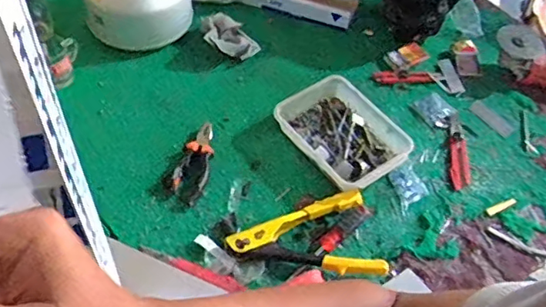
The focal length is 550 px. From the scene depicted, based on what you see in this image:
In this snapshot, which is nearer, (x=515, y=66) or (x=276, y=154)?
(x=276, y=154)

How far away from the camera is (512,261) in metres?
0.931

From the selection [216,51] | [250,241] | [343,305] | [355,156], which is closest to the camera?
[343,305]

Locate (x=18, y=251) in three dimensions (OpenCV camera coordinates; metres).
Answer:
(-0.125, 0.048, 0.270)

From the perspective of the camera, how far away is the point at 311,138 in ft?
3.398

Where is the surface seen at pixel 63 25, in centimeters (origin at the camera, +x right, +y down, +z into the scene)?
(-44.4, -27.2, 116.8)

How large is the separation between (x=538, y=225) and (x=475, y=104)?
0.293m

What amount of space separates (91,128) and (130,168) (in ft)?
0.394

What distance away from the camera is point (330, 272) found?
863mm

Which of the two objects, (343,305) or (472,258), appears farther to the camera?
(472,258)

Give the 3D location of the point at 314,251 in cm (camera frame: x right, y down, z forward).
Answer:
(6.8, 16.2, 90.8)

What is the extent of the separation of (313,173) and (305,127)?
102 millimetres

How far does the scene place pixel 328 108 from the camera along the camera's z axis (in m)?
1.083

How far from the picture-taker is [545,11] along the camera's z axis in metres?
1.688

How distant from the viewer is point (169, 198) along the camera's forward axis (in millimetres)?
956

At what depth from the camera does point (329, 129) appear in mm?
1047

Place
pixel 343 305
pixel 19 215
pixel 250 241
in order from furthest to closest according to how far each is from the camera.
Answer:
pixel 250 241 > pixel 343 305 > pixel 19 215

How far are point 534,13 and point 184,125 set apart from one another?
4.234 feet

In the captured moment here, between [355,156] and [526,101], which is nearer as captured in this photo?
[355,156]

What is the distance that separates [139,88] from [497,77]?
0.760 metres

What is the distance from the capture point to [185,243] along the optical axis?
2.930ft

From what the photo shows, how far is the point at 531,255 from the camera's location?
3.077ft

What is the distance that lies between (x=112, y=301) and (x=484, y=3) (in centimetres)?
130.3
